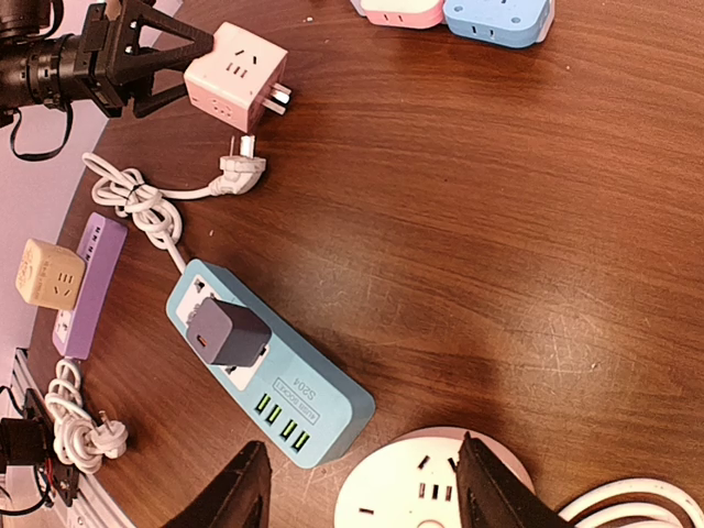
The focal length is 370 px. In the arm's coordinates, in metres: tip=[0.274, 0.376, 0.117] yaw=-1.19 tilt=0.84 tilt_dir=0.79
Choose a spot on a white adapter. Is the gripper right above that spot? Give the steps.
White adapter: at (402, 486)
Going straight down, the gripper lands at: (434, 427)
Error right in the image ≈ -0.014 m
Error up in the image ≈ -0.028 m
Image right, in the arm's axes = (cos(yaw), sin(yaw)) = (cos(-1.19), sin(-1.19)) = (0.372, -0.928)
Image up, in the arm's axes = (-sin(yaw), cos(yaw)) = (0.928, 0.372)
Move = error right · image right + error up · image up = -0.014 · (0.372, -0.928) + (-0.028) · (0.928, 0.372) = (-0.031, 0.003) m
Goal = tip + move = (0.274, 0.376) + (-0.031, 0.003) = (0.243, 0.379) m
Length of the move = √((-0.031)² + 0.003²) = 0.031 m
Lined up (within 0.02 m)? 0.031 ≥ 0.02, so no
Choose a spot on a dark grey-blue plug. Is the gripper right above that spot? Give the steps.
Dark grey-blue plug: at (226, 332)
Going straight down, the gripper lands at: (434, 427)
Error right in the image ≈ -0.089 m
Error up in the image ≈ 0.047 m
Image right, in the arm's axes = (cos(yaw), sin(yaw)) = (cos(-1.19), sin(-1.19)) = (0.372, -0.928)
Image up, in the arm's axes = (-sin(yaw), cos(yaw)) = (0.928, 0.372)
Move = error right · image right + error up · image up = -0.089 · (0.372, -0.928) + 0.047 · (0.928, 0.372) = (0.011, 0.100) m
Goal = tip + move = (0.274, 0.376) + (0.011, 0.100) = (0.285, 0.476) m
Length of the move = √(0.011² + 0.100²) = 0.101 m
Lined up (within 0.02 m)? 0.101 ≥ 0.02, so no
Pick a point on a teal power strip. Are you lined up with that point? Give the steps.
Teal power strip: at (301, 400)
Going straight down, the gripper lands at: (434, 427)
Error right in the image ≈ -0.066 m
Error up in the image ≈ 0.015 m
Image right, in the arm's axes = (cos(yaw), sin(yaw)) = (cos(-1.19), sin(-1.19)) = (0.372, -0.928)
Image up, in the arm's axes = (-sin(yaw), cos(yaw)) = (0.928, 0.372)
Move = error right · image right + error up · image up = -0.066 · (0.372, -0.928) + 0.015 · (0.928, 0.372) = (-0.011, 0.067) m
Goal = tip + move = (0.274, 0.376) + (-0.011, 0.067) = (0.263, 0.443) m
Length of the move = √((-0.011)² + 0.067²) = 0.068 m
Lined up (within 0.02 m)? 0.068 ≥ 0.02, so no
